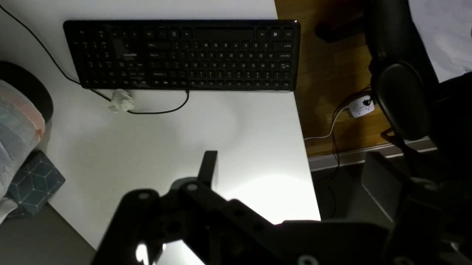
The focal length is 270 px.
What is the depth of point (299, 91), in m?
1.39
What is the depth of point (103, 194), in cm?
80.9
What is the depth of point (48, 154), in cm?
72.9
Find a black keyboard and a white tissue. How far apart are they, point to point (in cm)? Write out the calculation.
Black keyboard: at (135, 54), depth ≈ 53.2 cm
White tissue: at (122, 101), depth ≈ 57.5 cm
Gap in the image plane ≈ 9.8 cm
Depth gap = 57.5 - 53.2 = 4.3 cm
Total distance = √(gap in the image plane² + depth gap²) = √(9.8² + 4.3²) = 10.7 cm
